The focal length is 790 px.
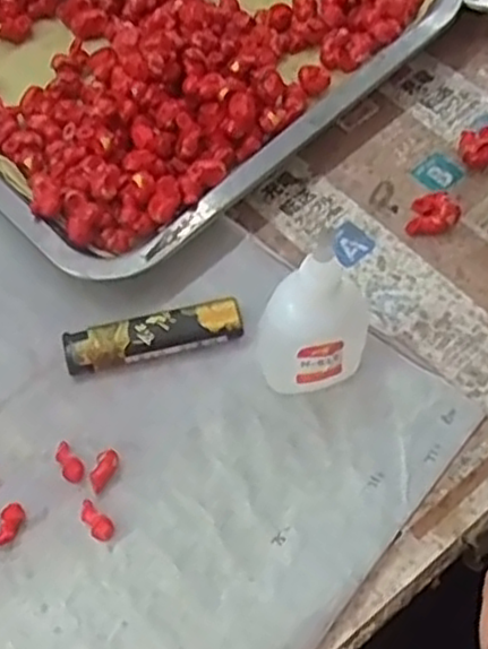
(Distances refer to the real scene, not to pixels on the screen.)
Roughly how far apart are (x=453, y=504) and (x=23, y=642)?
18.2cm

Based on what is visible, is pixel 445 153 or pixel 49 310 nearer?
pixel 49 310

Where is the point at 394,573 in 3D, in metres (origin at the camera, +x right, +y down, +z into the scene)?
(0.060, 0.100, 0.319)

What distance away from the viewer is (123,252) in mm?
374

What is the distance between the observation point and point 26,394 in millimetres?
347

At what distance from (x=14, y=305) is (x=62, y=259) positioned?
34mm

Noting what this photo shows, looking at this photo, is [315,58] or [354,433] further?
[315,58]

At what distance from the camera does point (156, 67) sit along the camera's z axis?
38.7cm

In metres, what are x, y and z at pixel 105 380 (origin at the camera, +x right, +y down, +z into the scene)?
(-0.062, 0.025, 0.350)

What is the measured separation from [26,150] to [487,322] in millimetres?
237

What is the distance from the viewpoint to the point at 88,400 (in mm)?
346

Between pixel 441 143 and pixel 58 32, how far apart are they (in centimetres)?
21.9

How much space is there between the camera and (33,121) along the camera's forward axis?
40.7 centimetres

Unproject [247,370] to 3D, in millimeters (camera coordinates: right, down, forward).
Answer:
(1, 21, 352)

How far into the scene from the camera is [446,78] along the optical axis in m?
0.433

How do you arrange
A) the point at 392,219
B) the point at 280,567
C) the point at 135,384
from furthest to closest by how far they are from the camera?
the point at 392,219, the point at 135,384, the point at 280,567

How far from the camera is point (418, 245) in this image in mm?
386

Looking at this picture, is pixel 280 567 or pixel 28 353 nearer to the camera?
pixel 280 567

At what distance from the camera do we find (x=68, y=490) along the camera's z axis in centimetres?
32.6

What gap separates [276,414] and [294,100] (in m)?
0.165

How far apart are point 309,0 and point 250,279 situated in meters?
0.166

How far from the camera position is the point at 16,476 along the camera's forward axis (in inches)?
12.89

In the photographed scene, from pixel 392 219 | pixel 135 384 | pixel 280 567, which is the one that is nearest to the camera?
pixel 280 567
